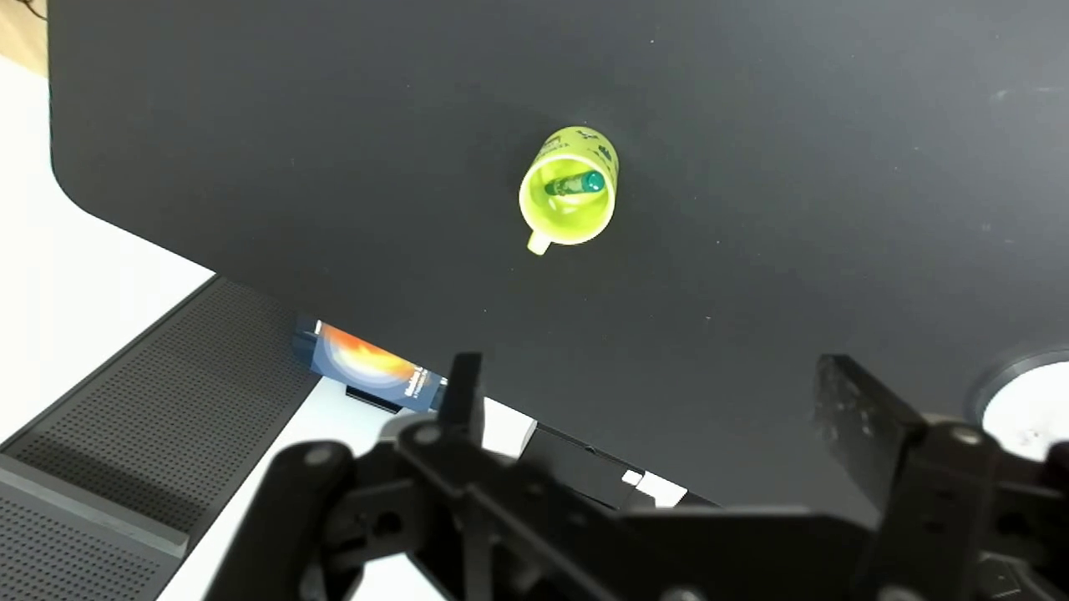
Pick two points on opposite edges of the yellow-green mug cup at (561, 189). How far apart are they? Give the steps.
True size ≈ 9.3 cm
Edges: (518, 198), (617, 178)
Size in the image = √((617 − 518)² + (198 − 178)²) = 101 px
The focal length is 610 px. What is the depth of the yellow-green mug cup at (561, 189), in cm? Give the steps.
Distance from the camera = focal length × true size ÷ size in the image = 610 × 9.3 ÷ 101 = 56.2 cm
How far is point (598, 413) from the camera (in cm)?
81.1
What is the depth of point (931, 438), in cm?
11.6
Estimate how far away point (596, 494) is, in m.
1.090
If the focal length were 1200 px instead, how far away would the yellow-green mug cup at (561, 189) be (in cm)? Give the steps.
Distance from the camera = focal length × true size ÷ size in the image = 1200 × 9.3 ÷ 101 = 110.5 cm
